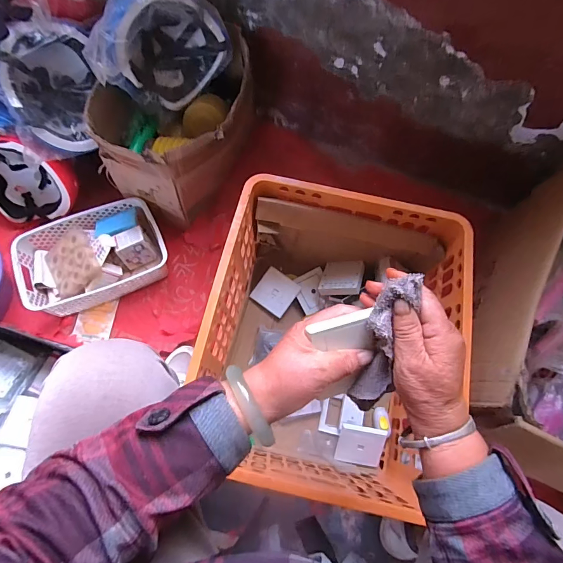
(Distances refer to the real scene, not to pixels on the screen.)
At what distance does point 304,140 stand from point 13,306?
2.695 ft

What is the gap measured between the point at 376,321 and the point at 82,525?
260 millimetres

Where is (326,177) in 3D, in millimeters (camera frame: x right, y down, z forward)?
(128, -294, 1027)

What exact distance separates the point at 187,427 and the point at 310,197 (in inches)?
18.19

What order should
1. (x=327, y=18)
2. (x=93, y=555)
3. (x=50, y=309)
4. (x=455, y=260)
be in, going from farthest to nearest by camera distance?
(x=50, y=309) → (x=327, y=18) → (x=455, y=260) → (x=93, y=555)

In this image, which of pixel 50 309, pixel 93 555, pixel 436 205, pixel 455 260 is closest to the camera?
pixel 93 555

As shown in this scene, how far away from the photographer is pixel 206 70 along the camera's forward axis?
781mm

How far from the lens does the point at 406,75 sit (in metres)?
0.752

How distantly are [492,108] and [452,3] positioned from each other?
0.760 feet

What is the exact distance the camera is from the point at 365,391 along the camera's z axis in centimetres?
33.0

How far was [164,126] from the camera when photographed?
30.97 inches

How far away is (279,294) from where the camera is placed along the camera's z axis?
2.669ft

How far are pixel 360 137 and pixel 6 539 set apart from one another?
0.975 meters

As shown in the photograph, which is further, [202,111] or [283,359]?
[202,111]

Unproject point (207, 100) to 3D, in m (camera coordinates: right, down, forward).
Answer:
(-0.173, -0.419, 0.836)

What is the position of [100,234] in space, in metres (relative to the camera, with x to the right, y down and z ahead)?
(-0.415, -0.108, 0.832)

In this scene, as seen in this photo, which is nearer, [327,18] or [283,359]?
[283,359]

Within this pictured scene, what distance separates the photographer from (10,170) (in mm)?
861

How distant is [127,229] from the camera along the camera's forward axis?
0.811 meters

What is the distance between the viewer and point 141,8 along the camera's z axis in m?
0.596

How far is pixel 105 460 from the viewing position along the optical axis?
27.6cm

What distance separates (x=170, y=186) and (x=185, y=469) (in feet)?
1.953

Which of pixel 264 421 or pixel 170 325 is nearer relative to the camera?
pixel 264 421
